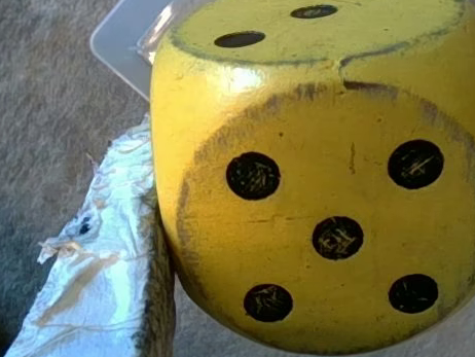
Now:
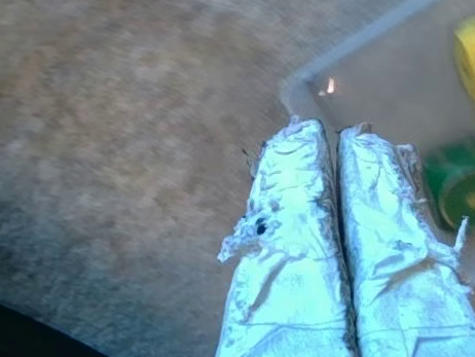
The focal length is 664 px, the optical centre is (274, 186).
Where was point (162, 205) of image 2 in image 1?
[51, 201]
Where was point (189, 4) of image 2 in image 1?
[27, 18]
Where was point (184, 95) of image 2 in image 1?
[43, 96]
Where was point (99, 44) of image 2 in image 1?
out of view
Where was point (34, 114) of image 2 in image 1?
out of view
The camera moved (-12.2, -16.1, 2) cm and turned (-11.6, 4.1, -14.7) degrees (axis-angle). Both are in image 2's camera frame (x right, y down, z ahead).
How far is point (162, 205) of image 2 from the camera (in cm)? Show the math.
Match in image 1: (51, 201)
Lens distortion: small
With the camera's turn undone = (51, 201) rotated by (11.6, -4.1, 14.7) degrees = (12, -2)
Parallax in y = -2 - 205 = -207 px
Pixels from centre = -2 - 186 = -188 px
Depth = (focal length * move down - pixels from centre * move ahead) / parallax = (664 * (-16.1) - (-188) * 2) / (-207) = (-10690.4 - (-376)) / (-207) = -10314.4 / (-207) = 49.8 cm
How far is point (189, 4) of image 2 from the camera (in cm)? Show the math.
Match in image 1: (27, 18)
Lens distortion: small
With the camera's turn undone = (27, 18) rotated by (11.6, -4.1, 14.7) degrees = (23, -214)
Parallax in y = -214 - 4 = -218 px
Pixels from centre = -214 - 186 = -400 px
Depth = (focal length * move down - pixels from centre * move ahead) / parallax = (664 * (-16.1) - (-400) * 2) / (-218) = (-10690.4 - (-800)) / (-218) = -9890.4 / (-218) = 45.4 cm
